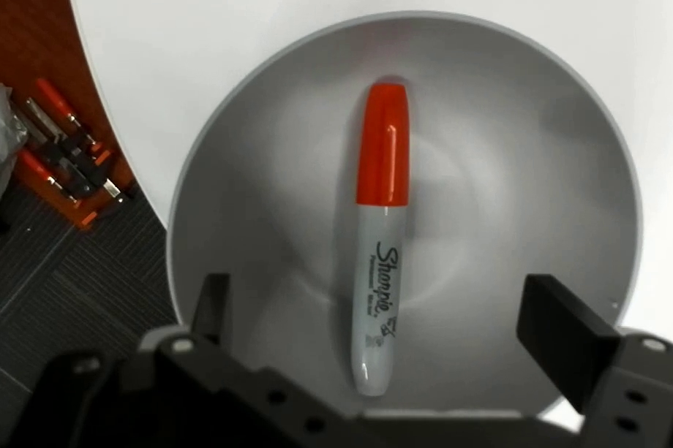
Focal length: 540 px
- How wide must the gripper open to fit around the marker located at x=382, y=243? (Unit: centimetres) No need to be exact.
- around 2 centimetres
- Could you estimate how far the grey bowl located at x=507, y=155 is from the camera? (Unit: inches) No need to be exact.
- around 9 inches
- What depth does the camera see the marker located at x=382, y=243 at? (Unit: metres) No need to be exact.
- around 0.23 metres
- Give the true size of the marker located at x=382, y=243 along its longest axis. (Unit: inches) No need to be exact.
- around 5 inches
